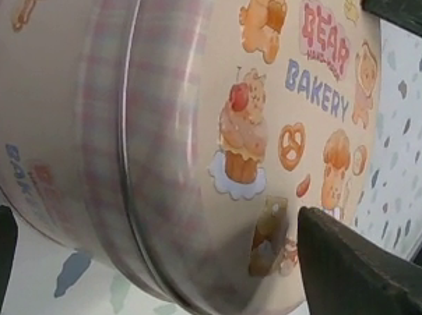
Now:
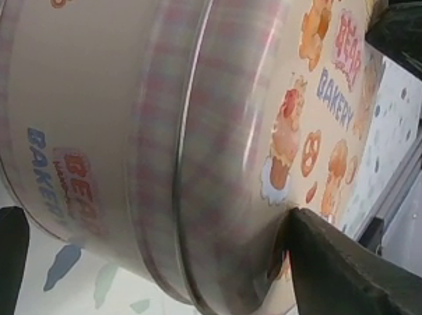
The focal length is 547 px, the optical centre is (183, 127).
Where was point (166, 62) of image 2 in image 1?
[98, 74]
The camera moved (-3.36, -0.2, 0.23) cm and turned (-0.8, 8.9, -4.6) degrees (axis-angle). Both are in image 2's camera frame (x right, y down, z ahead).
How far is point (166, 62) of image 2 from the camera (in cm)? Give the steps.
Match in image 1: (98, 74)
Lens distortion: small
Without the rotation = (98, 74) rotated by (0.8, -8.9, 4.6) degrees = (13, 54)
Shift in x = 13 − 166 = -153 px
Pixels from centre = 13 − 183 = -170 px
Depth = (focal length × move right − pixels from centre × move ahead) ÷ shift = (547 × (-3.36) − (-170) × 0.23) ÷ (-153) = (-1837.92 − (-39.1)) ÷ (-153) = -1798.82 ÷ (-153) = 11.8 cm
